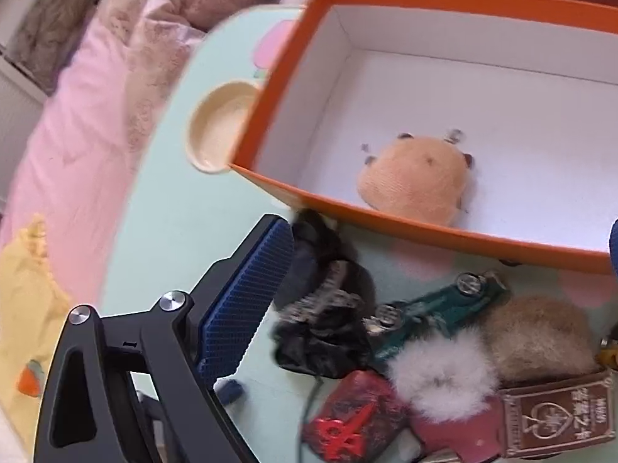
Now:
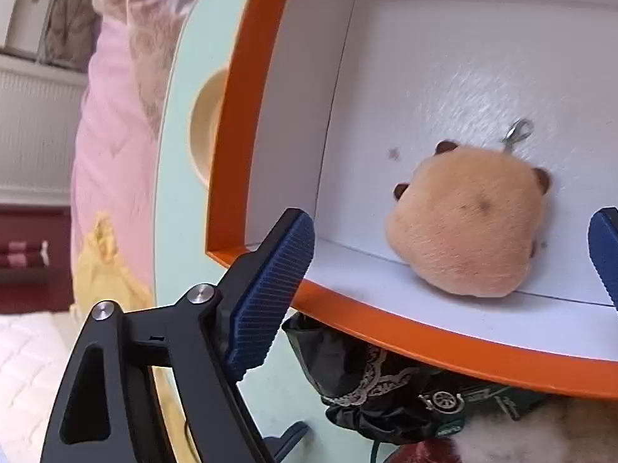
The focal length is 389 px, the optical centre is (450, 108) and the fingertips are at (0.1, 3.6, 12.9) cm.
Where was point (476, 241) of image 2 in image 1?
[422, 178]
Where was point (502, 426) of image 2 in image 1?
[433, 344]
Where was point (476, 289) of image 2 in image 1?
[420, 215]
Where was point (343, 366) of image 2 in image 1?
[308, 276]
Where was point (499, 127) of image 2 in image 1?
[441, 132]
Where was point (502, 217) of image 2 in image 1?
[440, 168]
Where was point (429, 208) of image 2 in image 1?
[392, 160]
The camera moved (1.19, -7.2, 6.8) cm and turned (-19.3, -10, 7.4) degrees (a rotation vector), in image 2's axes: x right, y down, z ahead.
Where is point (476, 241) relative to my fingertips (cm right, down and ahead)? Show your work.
In image 1: (422, 178)
Lens distortion: small
Corrected for the turn = (422, 178) rotated by (19.3, 10, -7.4) degrees = (491, 44)
Parallax in y = 44 - 241 = -197 px
Pixels from centre = 44 - 108 = -64 px
Depth = (focal length · move down - pixels from centre · move ahead) / parallax = (389 · (-7.2) - (-64) · 6.8) / (-197) = (-2800.8 - (-435.2)) / (-197) = -2365.6 / (-197) = 12.0 cm
Right of the camera ≈ 0.9 cm
Down from the camera ≈ 4.3 cm
From the fingertips = (right, down, depth) - fingertips = (0.9, 4.3, 12.0) - (0.1, 3.6, 12.9) = (0.8, 0.7, -0.9) cm
Between the fingers? yes
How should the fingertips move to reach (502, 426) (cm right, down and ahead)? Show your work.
In image 1: (433, 344)
Lens distortion: too large to triangulate
Depth by eye ≈ 11.0 cm
Right of the camera ≈ 2.0 cm
Down from the camera ≈ 12.1 cm
From the fingertips = (right, down, depth) - fingertips = (2.0, 12.1, 11.0) - (0.1, 3.6, 12.9) = (1.9, 8.5, -1.9) cm
Between the fingers? no
